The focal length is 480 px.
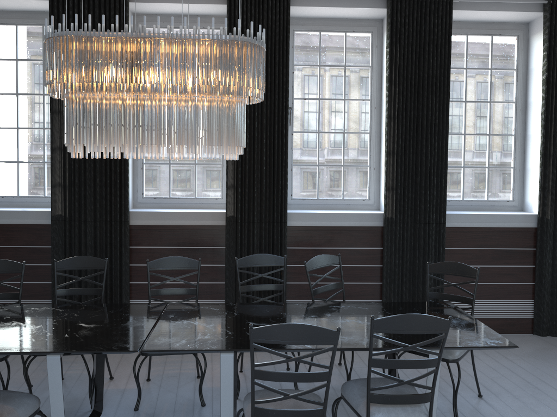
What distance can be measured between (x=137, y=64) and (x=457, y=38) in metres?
3.71

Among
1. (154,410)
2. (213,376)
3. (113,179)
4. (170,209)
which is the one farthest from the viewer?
(170,209)

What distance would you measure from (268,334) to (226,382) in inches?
24.3

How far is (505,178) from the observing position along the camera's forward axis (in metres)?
5.14

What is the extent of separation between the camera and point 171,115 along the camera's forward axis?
9.68 feet

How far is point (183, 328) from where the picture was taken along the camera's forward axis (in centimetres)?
281

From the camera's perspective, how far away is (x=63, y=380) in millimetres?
3672

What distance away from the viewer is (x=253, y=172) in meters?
4.62

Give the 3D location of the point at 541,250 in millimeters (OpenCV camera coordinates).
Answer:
(2602, 603, 4768)

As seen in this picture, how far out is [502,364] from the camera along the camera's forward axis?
13.4 ft

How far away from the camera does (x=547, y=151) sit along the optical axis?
15.4 ft

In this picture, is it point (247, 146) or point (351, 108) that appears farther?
point (351, 108)

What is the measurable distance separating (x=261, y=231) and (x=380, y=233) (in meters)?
1.17

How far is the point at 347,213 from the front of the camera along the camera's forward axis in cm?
472

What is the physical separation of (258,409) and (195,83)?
5.53ft

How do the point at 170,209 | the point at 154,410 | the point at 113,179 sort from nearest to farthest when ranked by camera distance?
the point at 154,410 → the point at 113,179 → the point at 170,209

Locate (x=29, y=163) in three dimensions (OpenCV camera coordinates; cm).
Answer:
(-255, -27, 494)

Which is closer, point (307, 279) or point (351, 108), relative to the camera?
point (307, 279)

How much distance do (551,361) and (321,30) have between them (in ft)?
12.3

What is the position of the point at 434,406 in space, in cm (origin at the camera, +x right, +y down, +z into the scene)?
(86, 120, 265)

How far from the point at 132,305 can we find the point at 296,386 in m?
1.30

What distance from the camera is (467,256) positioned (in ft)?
15.7

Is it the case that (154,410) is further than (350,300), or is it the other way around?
(350,300)
